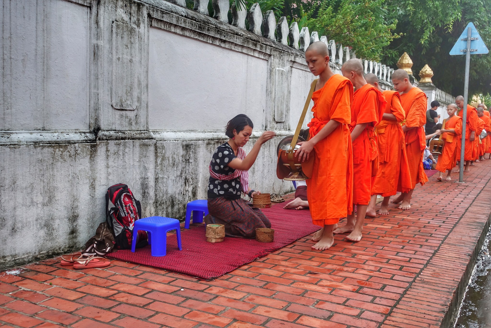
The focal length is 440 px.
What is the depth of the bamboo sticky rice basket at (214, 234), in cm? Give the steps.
Endpoints: (205, 233), (224, 233)
Actual span ≈ 19.7 cm
Span in the image = 224 − 205 = 19 px
Depth = focal length × actual span ÷ span in the image = 440 × 19.7 ÷ 19 = 456.2 cm
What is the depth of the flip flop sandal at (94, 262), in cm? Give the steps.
Endpoints: (73, 263), (109, 260)
Actual span ≈ 30.7 cm
Span in the image = √((109 − 73)² + (263 − 260)²) = 36 px
Depth = focal length × actual span ÷ span in the image = 440 × 30.7 ÷ 36 = 375.2 cm
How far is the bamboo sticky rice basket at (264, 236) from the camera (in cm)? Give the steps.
Endpoints: (255, 235), (273, 235)
Actual span ≈ 18.9 cm
Span in the image = 273 − 255 = 18 px
Depth = focal length × actual span ÷ span in the image = 440 × 18.9 ÷ 18 = 462.0 cm
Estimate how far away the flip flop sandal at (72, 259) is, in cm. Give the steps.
Endpoints: (60, 261), (81, 257)
Actual span ≈ 17.8 cm
Span in the image = √((81 − 60)² + (261 − 257)²) = 21 px
Depth = focal length × actual span ÷ span in the image = 440 × 17.8 ÷ 21 = 373.0 cm
